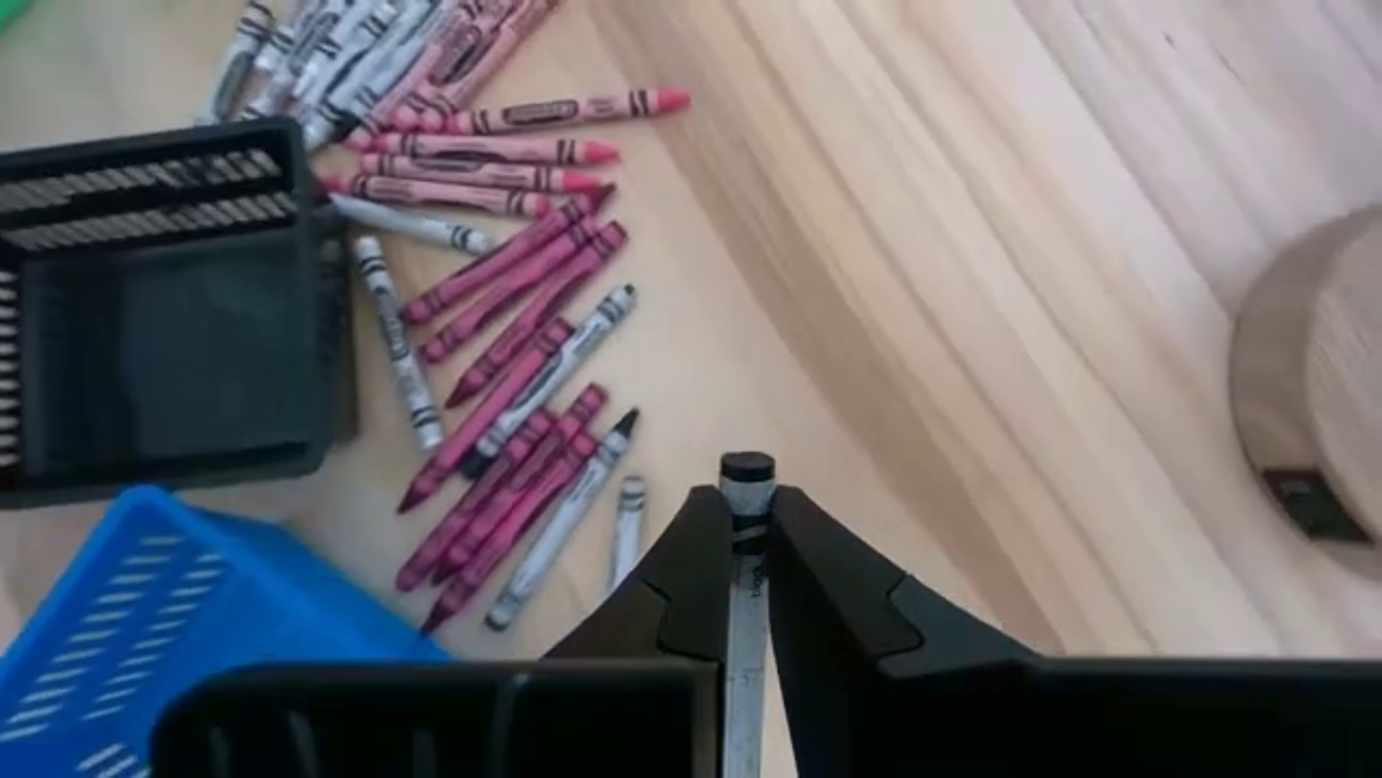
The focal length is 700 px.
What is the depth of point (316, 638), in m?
0.250
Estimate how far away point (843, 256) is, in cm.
26.0
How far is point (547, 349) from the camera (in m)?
0.254
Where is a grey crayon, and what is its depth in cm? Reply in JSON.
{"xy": [424, 418], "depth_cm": 25.2}
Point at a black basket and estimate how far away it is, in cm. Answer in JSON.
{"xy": [175, 292], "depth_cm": 26.8}
